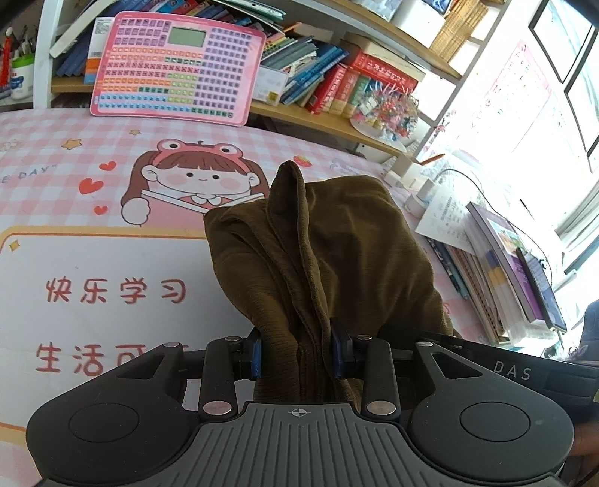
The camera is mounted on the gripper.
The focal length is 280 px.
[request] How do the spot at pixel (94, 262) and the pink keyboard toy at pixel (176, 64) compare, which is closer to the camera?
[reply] the spot at pixel (94, 262)
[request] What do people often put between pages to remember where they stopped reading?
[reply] A bookmark
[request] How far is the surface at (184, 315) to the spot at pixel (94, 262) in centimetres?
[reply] 10 centimeters
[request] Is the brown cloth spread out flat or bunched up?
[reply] The brown cloth is bunched up.
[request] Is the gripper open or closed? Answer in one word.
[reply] Closed
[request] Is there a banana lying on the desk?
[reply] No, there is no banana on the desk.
